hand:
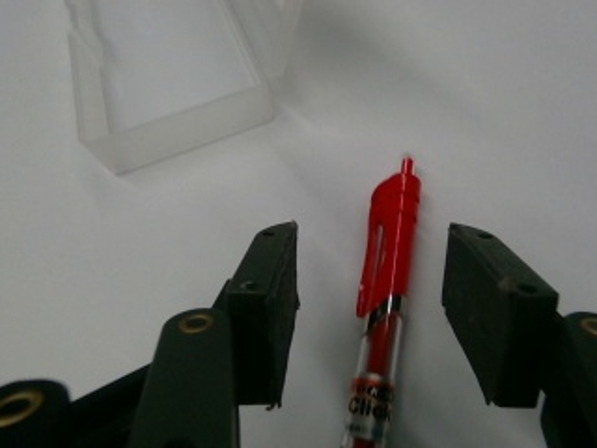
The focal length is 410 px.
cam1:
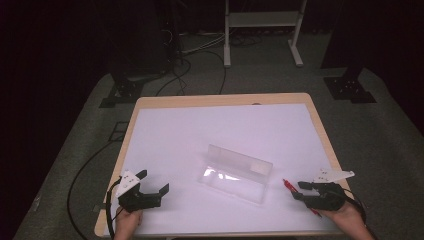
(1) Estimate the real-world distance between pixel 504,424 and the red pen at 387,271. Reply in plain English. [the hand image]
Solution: About 5.1cm apart.
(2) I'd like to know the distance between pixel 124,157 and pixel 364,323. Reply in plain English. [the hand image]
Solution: My estimate is 11.1cm.
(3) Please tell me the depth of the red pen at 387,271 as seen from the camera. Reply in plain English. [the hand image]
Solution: 12.1cm or so.
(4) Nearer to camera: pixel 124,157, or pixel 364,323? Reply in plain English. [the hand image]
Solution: Pixel 364,323 is the nearer one.
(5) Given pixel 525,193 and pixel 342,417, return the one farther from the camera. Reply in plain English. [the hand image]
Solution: Pixel 525,193, by depth.
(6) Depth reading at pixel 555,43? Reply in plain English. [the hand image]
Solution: About 16.8cm.
